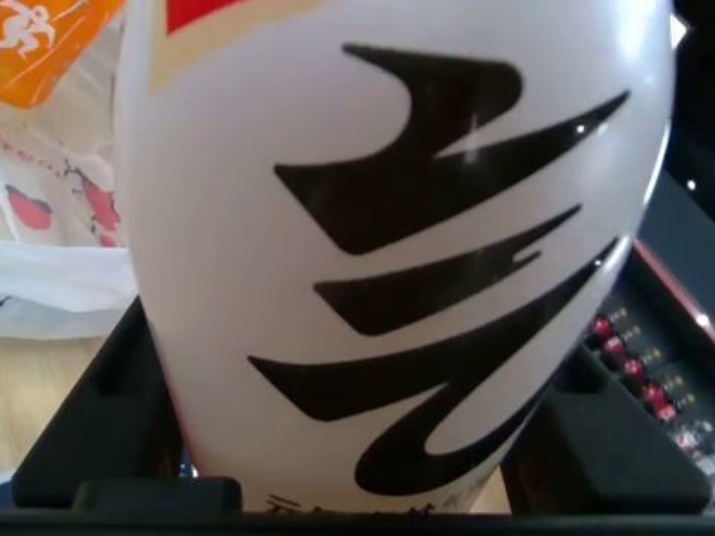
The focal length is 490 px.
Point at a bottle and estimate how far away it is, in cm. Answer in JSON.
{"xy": [382, 244], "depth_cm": 5.3}
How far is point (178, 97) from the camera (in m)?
0.051
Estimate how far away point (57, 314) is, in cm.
22.3
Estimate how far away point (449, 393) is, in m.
0.065
